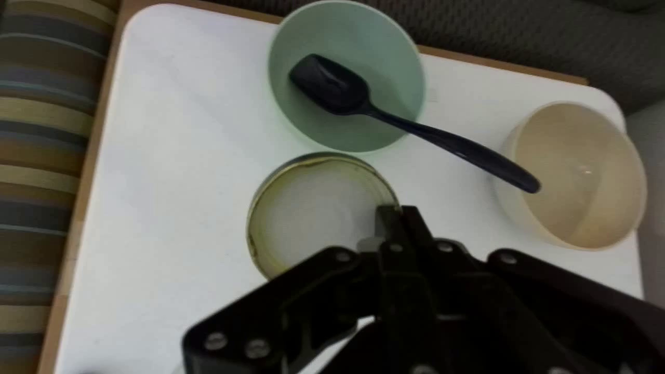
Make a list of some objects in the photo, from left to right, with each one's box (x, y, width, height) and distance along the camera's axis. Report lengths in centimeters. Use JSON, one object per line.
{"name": "striped cushion", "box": [0, 0, 119, 374], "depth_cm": 39.6}
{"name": "green bowl", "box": [268, 0, 157, 152], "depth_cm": 36.5}
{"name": "black spoon", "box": [290, 54, 250, 139], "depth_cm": 35.6}
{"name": "beige bowl", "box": [493, 102, 154, 148], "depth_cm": 41.2}

